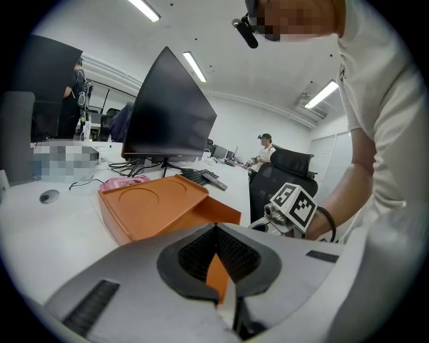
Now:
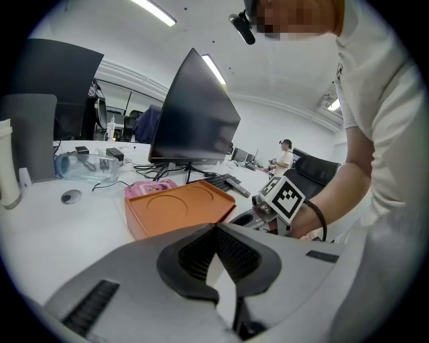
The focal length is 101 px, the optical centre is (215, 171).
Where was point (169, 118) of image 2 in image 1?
[142, 114]
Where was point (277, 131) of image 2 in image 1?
[255, 127]
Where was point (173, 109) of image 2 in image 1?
[145, 105]
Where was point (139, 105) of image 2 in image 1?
[117, 103]
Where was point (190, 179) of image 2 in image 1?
[166, 175]
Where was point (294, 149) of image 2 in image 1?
[272, 145]
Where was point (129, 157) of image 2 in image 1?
[105, 156]
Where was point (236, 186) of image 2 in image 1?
[213, 180]
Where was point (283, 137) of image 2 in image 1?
[262, 132]
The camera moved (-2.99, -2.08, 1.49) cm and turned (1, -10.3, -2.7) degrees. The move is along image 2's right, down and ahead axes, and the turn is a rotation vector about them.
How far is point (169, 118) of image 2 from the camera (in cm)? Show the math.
Same point in image 1: (142, 114)
Lens distortion: too large to triangulate
Estimated depth ≈ 26.7 cm
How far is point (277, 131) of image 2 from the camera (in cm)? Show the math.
Same point in image 1: (255, 127)
Lens distortion: too large to triangulate
Estimated depth ≈ 289.5 cm
